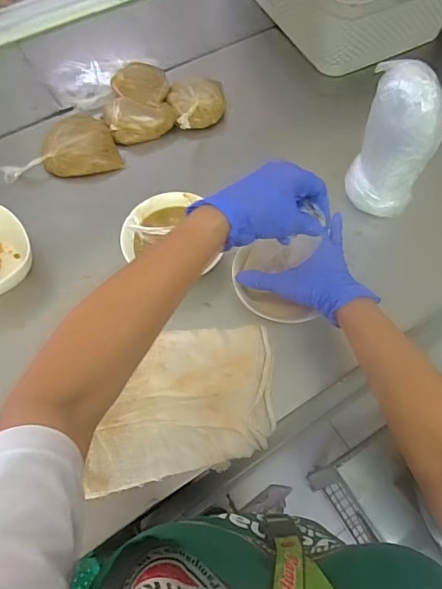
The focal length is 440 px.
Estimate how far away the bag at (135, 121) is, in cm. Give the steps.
Edge pixels: (103, 112), (176, 121)
Physical span ≈ 12.3 cm
Span in pixels = √((176 - 103)² + (121 - 112)²) = 74 px
Depth = focal length · physical span / span in pixels = 440 · 12.3 / 74 = 73.1 cm
